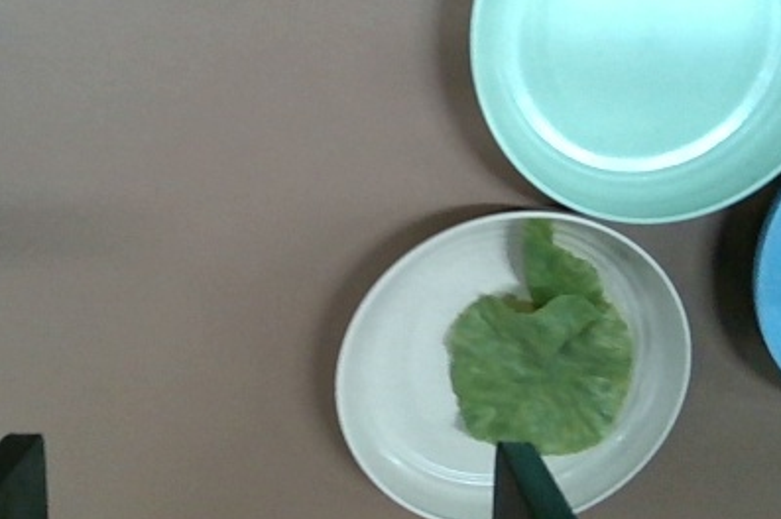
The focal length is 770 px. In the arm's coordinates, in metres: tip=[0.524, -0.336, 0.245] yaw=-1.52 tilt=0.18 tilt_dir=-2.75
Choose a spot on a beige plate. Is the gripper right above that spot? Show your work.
Beige plate: at (402, 388)
Where the gripper would land: (271, 189)
Error right in the picture ≈ 0.071 m
Error up in the picture ≈ -0.121 m
Picture right, in the arm's axes = (cos(yaw), sin(yaw)) = (cos(-1.52), sin(-1.52)) = (0.051, -0.999)
Picture up, in the arm's axes = (-sin(yaw), cos(yaw)) = (0.999, 0.051)
Move = error right × picture right + error up × picture up = 0.071 × (0.051, -0.999) + (-0.121) × (0.999, 0.051) = (-0.117, -0.077) m
Goal = tip + move = (0.524, -0.336) + (-0.117, -0.077) = (0.407, -0.413) m
Distance to move = √((-0.117)² + (-0.077)²) = 0.140 m
Lined up (within 0.02 m)? 0.140 ≥ 0.02, so no
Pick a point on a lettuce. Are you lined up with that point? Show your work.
Lettuce: at (543, 366)
Where the gripper would land: (271, 189)
Error right in the picture ≈ 0.150 m
Error up in the picture ≈ -0.106 m
Picture right, in the arm's axes = (cos(yaw), sin(yaw)) = (cos(-1.52), sin(-1.52)) = (0.051, -0.999)
Picture up, in the arm's axes = (-sin(yaw), cos(yaw)) = (0.999, 0.051)
Move = error right × picture right + error up × picture up = 0.150 × (0.051, -0.999) + (-0.106) × (0.999, 0.051) = (-0.098, -0.155) m
Goal = tip + move = (0.524, -0.336) + (-0.098, -0.155) = (0.426, -0.491) m
Distance to move = √((-0.098)² + (-0.155)²) = 0.183 m
Lined up (within 0.02 m)? 0.183 ≥ 0.02, so no
